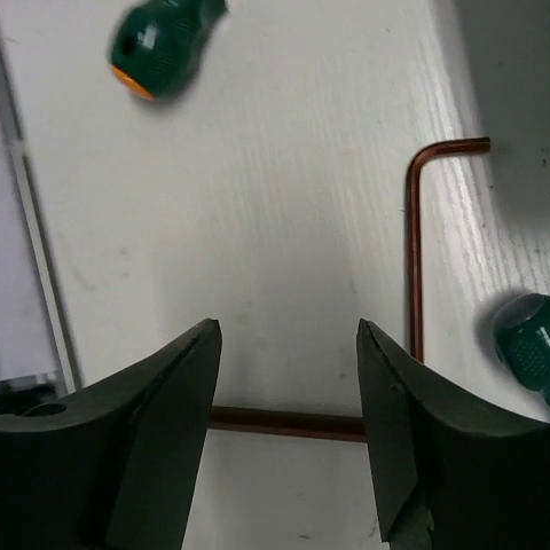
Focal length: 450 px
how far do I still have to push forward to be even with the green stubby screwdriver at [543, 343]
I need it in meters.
0.006 m
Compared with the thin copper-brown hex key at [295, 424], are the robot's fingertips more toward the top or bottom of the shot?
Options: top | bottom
top
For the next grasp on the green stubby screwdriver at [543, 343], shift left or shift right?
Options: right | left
right
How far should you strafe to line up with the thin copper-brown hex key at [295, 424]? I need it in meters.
Right by 0.001 m
